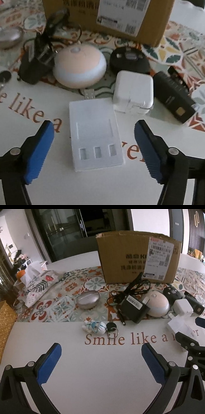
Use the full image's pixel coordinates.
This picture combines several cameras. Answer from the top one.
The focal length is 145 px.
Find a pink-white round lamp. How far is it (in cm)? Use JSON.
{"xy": [79, 66], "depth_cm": 17.0}
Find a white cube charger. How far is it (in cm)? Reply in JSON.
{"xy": [133, 92], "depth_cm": 15.1}
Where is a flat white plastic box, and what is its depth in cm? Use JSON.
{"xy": [95, 134], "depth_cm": 13.6}
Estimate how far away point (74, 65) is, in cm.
17.1
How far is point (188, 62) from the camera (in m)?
0.23
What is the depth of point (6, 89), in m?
0.18
